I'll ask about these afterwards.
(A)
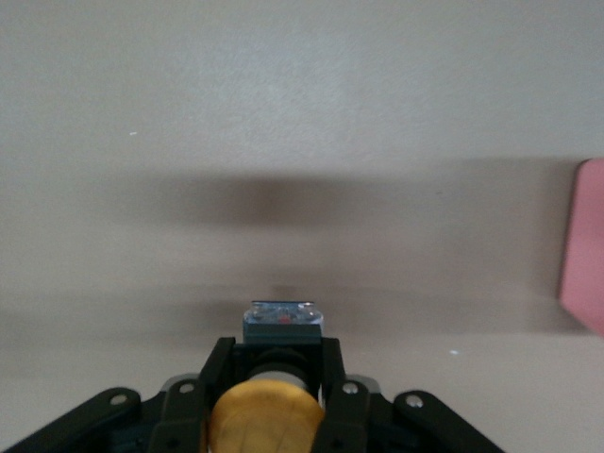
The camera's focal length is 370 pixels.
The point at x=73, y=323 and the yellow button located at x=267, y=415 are 17.3 cm apart.
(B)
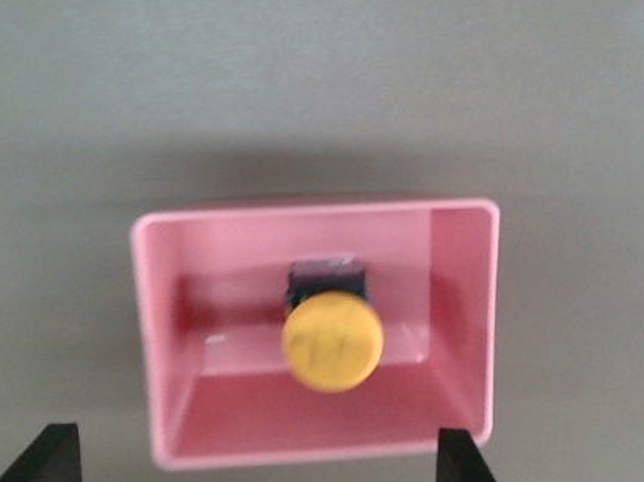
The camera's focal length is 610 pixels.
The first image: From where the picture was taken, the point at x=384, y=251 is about 21.9 cm away.
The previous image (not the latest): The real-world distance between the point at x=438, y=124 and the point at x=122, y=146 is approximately 17.8 cm.
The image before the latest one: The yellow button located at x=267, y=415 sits 10.7 cm from the camera.
